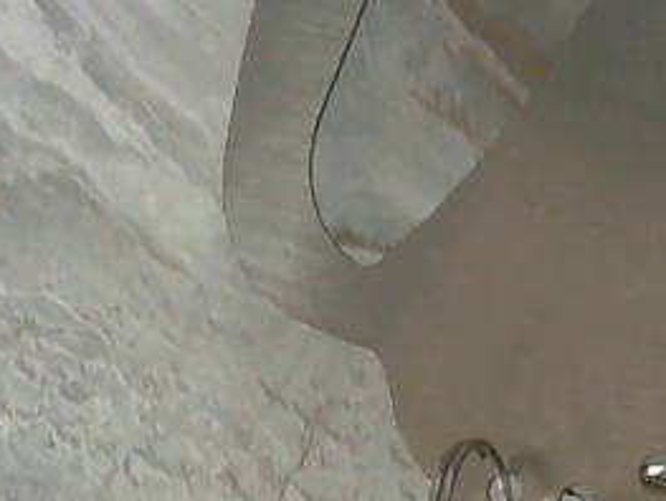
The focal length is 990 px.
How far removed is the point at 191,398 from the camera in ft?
0.498

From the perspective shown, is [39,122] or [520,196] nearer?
[520,196]

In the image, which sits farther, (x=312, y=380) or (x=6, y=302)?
(x=6, y=302)

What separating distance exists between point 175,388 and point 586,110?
7.3cm

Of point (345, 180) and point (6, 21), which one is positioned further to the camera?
point (6, 21)

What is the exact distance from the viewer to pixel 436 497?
0.433 feet

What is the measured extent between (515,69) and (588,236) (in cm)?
2.5

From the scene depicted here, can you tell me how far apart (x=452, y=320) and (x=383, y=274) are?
0.012m

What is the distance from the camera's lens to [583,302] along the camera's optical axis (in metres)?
0.125

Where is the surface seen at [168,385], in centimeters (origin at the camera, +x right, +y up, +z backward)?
(-2.5, -2.1, -15.3)

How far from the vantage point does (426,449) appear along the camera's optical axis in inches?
5.30

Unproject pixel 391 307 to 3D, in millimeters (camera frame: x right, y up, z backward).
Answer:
(8, -8, -139)

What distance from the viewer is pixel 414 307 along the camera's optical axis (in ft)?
0.450

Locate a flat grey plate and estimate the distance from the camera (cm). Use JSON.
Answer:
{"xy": [611, 239], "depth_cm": 12.5}

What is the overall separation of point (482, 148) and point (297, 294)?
0.034m

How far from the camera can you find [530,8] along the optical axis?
135 millimetres

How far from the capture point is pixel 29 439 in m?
0.164

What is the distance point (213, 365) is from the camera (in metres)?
0.150
